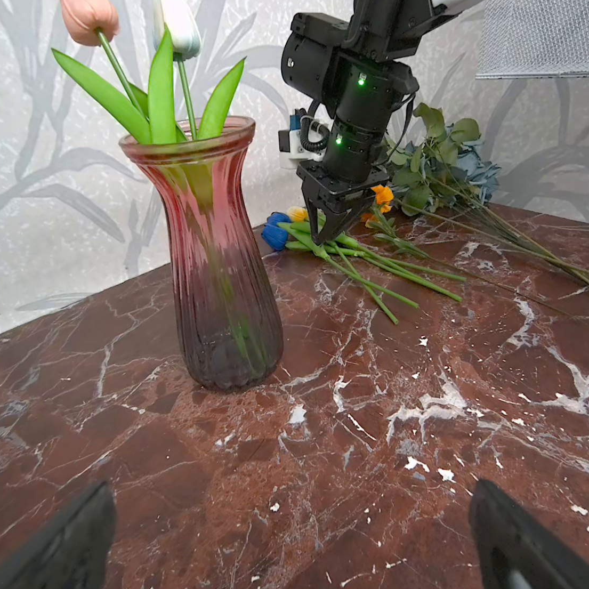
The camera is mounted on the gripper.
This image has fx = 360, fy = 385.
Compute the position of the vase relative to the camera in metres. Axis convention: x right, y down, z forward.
(-0.056, 0.013, 0.314)
